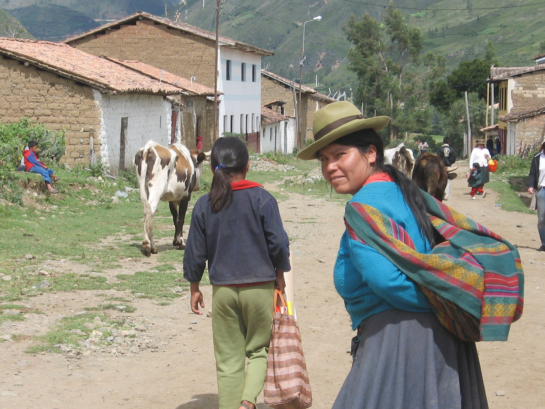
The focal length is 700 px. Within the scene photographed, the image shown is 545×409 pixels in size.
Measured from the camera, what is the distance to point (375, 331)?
252 cm

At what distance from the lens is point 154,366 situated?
560 cm

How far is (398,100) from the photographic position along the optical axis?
62.9 metres

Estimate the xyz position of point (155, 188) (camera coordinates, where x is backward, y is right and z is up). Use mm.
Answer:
(-10140, -1695, 237)

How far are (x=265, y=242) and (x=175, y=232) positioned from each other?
6.68m

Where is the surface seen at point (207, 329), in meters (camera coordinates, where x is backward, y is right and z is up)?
(-6.72, -0.62, -1.20)

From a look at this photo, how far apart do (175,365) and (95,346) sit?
0.78 meters

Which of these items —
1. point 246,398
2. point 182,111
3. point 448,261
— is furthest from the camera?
point 182,111

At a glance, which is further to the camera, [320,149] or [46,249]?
[46,249]

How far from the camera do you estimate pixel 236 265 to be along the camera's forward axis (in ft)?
13.5

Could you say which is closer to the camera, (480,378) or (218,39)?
(480,378)

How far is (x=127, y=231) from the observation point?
12222 mm

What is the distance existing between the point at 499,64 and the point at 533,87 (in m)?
21.1

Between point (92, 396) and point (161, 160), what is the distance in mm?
5797

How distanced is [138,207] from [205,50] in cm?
2045

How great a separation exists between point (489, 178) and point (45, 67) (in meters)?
16.3

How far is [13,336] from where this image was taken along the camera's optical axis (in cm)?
593

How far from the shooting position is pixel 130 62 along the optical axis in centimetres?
3203

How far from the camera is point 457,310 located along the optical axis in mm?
2358

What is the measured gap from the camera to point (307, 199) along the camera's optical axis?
19.2 metres

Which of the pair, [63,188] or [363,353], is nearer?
[363,353]

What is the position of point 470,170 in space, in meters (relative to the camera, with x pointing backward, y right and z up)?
(-20.00, 5.63, 0.97)

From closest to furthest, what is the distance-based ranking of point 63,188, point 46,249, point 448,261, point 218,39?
point 448,261 → point 46,249 → point 63,188 → point 218,39
